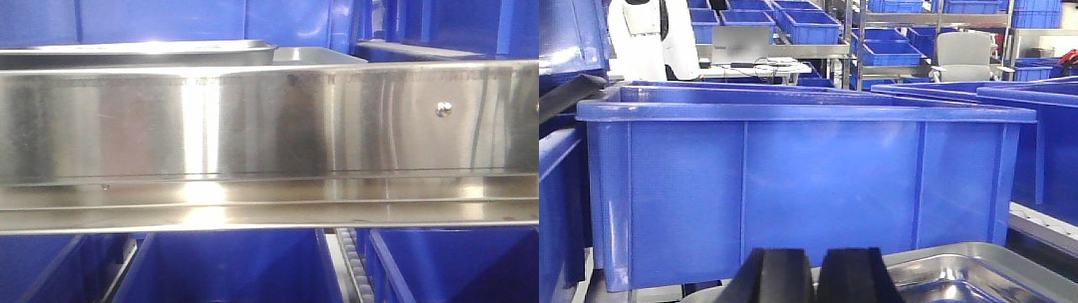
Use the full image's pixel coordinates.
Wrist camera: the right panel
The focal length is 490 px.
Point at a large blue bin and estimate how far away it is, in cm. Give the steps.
Location: (801, 187)
Endpoints: (591, 192), (1017, 142)
Span in the image = √((1017 - 591)² + (192 - 142)²) = 429 px
True span ≈ 46.4 cm
Distance from the camera = focal length × true span / span in the image = 490 × 46.4 / 429 = 53.0 cm
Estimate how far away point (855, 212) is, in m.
0.527
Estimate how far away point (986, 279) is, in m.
0.490
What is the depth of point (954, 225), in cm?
57.2
